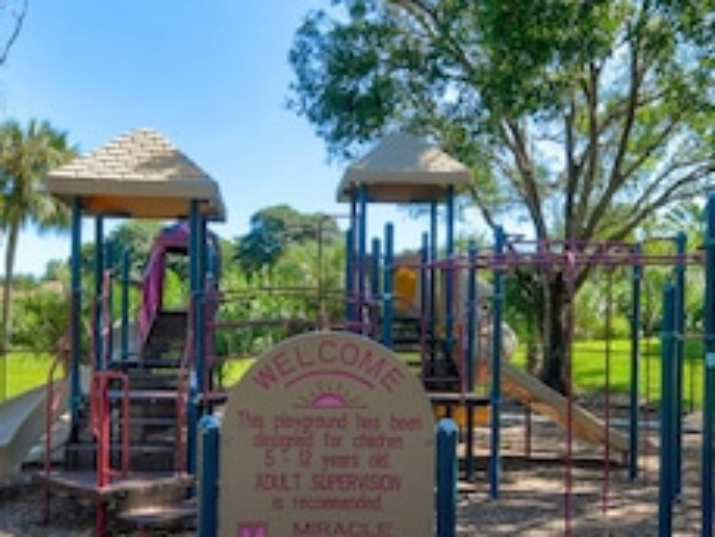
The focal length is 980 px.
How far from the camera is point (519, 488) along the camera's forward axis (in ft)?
37.2

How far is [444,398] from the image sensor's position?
10.3m

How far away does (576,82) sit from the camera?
17178 millimetres

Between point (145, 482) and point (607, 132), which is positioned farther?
point (607, 132)

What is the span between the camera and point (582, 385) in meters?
26.3

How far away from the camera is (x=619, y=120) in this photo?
21.2 m

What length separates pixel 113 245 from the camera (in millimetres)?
15073

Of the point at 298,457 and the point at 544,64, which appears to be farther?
the point at 544,64

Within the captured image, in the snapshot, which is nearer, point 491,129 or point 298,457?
point 298,457

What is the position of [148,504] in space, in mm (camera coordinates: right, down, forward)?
(-1897, 2153, 8733)

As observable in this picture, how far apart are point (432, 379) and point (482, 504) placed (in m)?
2.70

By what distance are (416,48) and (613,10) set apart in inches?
215

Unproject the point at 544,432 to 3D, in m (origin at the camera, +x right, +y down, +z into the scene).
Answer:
(3.26, 2.88, 16.83)

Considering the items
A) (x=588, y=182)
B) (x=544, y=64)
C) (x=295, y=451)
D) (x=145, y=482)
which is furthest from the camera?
(x=588, y=182)

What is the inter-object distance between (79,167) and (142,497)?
12.9 feet

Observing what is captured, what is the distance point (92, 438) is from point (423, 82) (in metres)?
12.6

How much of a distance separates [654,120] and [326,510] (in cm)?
1731

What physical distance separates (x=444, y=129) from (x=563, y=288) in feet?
13.4

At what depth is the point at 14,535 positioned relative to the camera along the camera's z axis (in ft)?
27.7

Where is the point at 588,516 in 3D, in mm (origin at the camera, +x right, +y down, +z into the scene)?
(2315, 2501, 9623)

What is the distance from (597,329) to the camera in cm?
5400

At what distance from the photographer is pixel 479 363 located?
44.2 feet

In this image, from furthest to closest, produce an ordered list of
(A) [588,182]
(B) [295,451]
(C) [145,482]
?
(A) [588,182] > (C) [145,482] > (B) [295,451]
